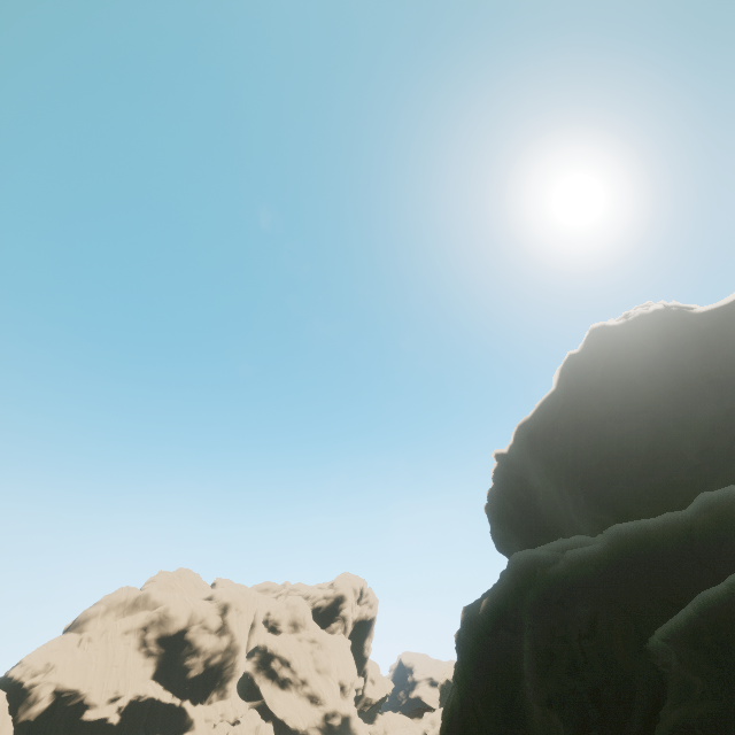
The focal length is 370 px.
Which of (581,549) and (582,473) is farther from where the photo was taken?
(582,473)

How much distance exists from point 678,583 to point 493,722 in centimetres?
1365

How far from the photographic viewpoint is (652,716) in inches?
665

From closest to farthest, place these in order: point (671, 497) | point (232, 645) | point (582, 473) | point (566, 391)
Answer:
point (671, 497)
point (582, 473)
point (566, 391)
point (232, 645)

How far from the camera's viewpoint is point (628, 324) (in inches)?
1558

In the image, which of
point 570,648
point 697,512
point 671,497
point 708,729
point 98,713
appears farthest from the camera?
point 98,713

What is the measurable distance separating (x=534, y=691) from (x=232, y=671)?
74.1m

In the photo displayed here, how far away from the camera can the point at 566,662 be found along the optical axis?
743 inches

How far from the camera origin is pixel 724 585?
46.4 feet

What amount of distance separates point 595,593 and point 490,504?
35.0 metres

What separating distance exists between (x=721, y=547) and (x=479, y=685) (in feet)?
53.0

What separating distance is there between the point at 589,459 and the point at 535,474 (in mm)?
9290

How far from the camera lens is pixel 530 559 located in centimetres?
2397

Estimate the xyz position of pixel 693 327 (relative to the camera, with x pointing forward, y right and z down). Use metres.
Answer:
(35.44, 31.40, -3.82)

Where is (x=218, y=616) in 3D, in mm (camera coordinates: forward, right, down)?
(75688, -30630, 51207)

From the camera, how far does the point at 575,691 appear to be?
18.0 m

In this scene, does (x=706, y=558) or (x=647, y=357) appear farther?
(x=647, y=357)

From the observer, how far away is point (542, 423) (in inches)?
1682

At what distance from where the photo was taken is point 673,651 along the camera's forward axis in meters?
15.4

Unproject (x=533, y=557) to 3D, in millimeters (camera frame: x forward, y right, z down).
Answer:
(23984, 10830, 12404)

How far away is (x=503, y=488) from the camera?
50781mm

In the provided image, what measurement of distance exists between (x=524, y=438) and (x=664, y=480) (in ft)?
47.7

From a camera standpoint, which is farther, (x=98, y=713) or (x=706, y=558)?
(x=98, y=713)
